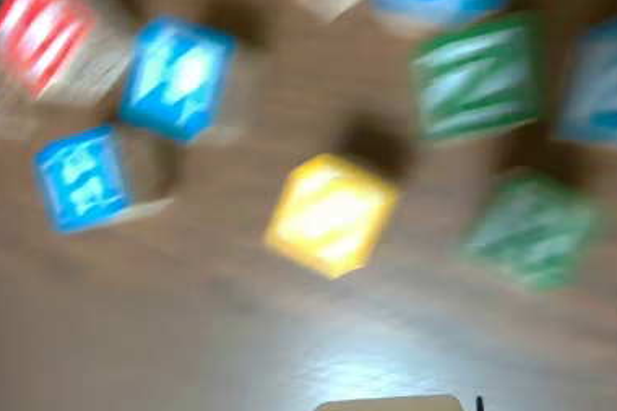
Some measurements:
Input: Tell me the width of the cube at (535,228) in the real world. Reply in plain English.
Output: It measures about 3.1 centimetres.
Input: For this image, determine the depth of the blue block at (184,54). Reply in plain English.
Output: That's 17.1 centimetres.
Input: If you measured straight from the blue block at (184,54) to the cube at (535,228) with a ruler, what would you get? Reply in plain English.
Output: It's about 12.5 centimetres.
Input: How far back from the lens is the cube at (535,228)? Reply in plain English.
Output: Approximately 15.8 centimetres.
